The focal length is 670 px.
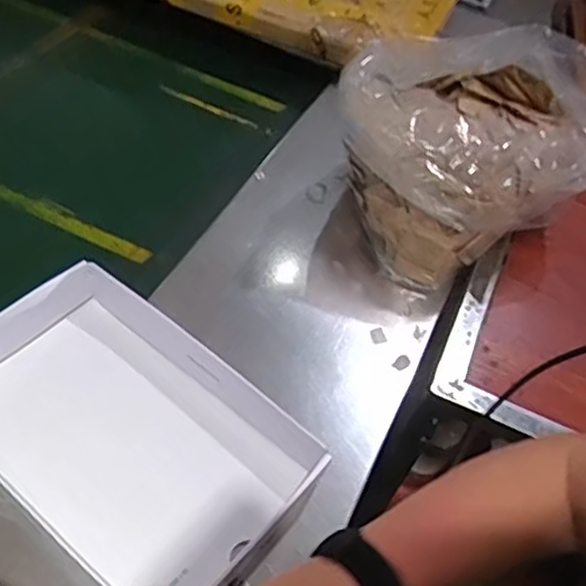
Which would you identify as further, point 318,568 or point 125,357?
point 125,357

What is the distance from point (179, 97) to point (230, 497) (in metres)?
0.617

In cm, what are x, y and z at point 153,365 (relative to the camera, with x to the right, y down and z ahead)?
(-12.9, 6.7, 62.3)

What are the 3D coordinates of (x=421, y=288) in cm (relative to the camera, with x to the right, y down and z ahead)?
(13.9, -0.5, 72.3)

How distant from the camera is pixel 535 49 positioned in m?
0.695

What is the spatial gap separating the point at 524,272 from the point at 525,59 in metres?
0.225

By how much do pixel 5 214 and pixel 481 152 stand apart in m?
0.519

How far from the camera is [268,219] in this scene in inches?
29.83

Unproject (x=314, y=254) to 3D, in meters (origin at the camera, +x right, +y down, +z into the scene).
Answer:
(0.024, -0.042, 0.750)

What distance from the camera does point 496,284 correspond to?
28.11 inches

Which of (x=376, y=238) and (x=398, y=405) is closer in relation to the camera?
(x=398, y=405)

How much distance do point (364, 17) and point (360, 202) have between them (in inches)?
13.91

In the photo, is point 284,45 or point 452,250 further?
point 284,45

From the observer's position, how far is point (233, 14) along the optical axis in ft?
3.095

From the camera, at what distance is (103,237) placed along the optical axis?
0.761 meters

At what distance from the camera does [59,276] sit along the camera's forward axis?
625mm

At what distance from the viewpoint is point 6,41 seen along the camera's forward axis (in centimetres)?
108.9

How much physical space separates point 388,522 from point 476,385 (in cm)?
29.0

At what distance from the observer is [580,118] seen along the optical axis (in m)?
0.701

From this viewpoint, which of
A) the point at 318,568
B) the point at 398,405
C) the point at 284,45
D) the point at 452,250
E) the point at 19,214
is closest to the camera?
the point at 318,568

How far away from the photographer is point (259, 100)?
97.0 centimetres

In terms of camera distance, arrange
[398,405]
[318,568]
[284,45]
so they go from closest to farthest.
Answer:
1. [318,568]
2. [398,405]
3. [284,45]

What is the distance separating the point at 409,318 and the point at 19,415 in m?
0.385
